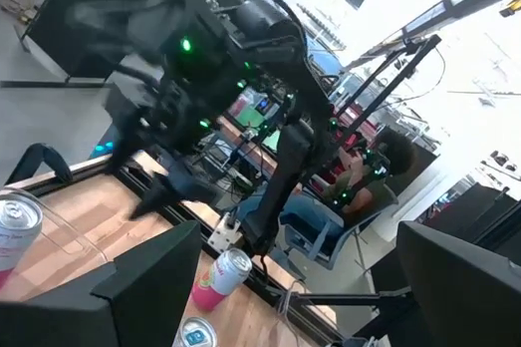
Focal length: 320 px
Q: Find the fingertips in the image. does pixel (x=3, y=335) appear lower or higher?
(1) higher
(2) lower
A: (2)
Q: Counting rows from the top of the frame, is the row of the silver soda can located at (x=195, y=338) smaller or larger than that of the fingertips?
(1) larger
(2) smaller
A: (1)
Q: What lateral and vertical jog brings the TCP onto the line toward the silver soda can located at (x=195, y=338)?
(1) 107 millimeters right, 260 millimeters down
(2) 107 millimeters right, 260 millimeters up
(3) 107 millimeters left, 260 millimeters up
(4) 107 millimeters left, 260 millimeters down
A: (4)
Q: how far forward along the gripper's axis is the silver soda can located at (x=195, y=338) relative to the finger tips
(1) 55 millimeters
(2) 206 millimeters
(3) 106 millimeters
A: (2)
